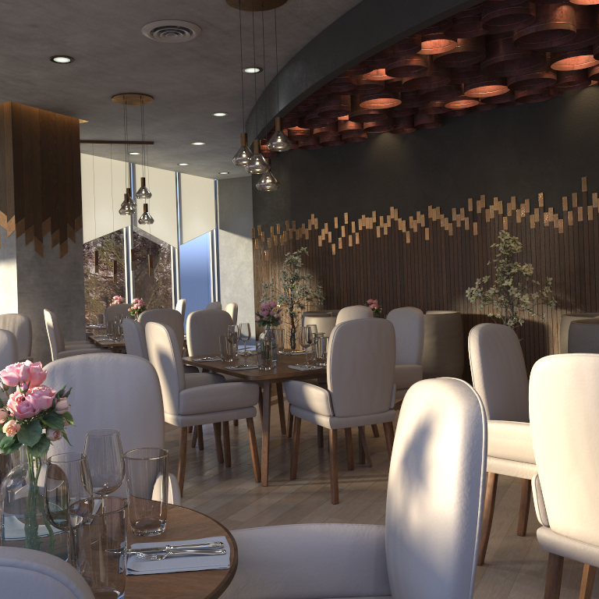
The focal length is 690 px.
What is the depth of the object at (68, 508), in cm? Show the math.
Edge pixels: (72, 452), (72, 565)
Real size ≈ 21.1 cm
Apparent size = 565 − 452 = 113 px
Depth = focal length × real size ÷ apparent size = 690 × 21.1 ÷ 113 = 128.8 cm
